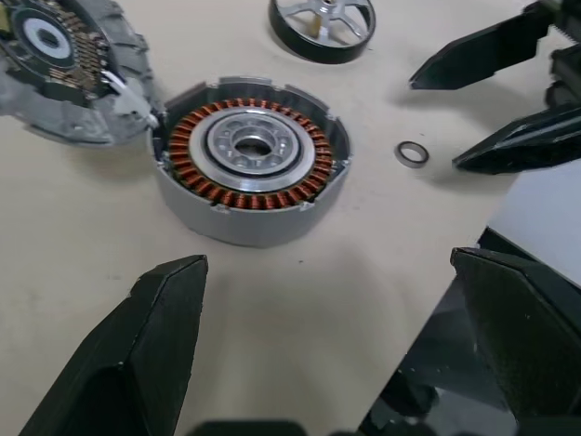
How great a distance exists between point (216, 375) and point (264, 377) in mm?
17

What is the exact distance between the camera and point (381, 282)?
16.4 cm

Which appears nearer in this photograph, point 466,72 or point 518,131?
point 518,131

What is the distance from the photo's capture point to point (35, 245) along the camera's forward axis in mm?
141

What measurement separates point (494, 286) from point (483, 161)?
10.5 centimetres

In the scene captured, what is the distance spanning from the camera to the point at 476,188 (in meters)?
0.208

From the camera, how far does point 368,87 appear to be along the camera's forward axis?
0.251m

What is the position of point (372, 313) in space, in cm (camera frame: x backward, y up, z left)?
(-15.4, -4.0, -3.4)

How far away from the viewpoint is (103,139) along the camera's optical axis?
0.407 ft

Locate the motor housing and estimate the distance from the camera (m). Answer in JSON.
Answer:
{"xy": [250, 159], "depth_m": 0.154}

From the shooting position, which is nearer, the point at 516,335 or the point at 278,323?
the point at 516,335

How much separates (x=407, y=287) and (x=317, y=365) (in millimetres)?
56

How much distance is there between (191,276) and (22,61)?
0.288ft

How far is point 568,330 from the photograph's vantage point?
6.1cm

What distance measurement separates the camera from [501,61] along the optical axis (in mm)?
218

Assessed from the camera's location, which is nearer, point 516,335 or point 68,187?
point 516,335

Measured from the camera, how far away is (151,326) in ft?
0.219

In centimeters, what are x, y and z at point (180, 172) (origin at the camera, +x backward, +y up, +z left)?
(-14.4, 1.8, 4.3)
